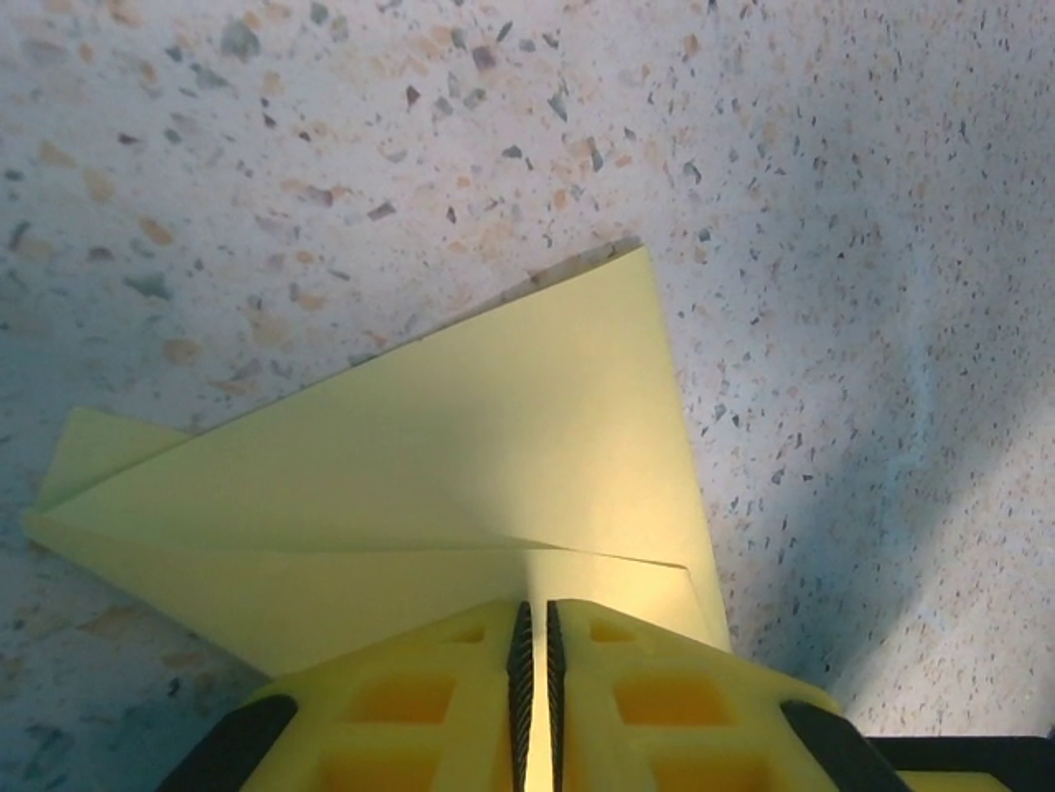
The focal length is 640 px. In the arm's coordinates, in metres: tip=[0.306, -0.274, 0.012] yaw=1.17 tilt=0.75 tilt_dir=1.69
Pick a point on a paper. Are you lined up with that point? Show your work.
Paper: at (503, 457)
Where the gripper would land if it went straight down: (523, 623)
Gap right in the image: about -0.005 m
Gap up in the image: about 0.026 m
Image right, in the arm's axes = (cos(yaw), sin(yaw)) = (cos(1.17), sin(1.17)) = (0.390, 0.921)
Image up, in the arm's axes = (-sin(yaw), cos(yaw)) = (-0.921, 0.390)
Move = gap right * image right + gap up * image up = -0.005 * (0.390, 0.921) + 0.026 * (-0.921, 0.390) = (-0.026, 0.006) m
Goal = tip + move = (0.306, -0.274) + (-0.026, 0.006) = (0.280, -0.268) m
Length of the move = sqrt((-0.026)^2 + 0.006^2) = 0.027 m
Lined up (within 0.02 m)? 0.027 >= 0.02, so no
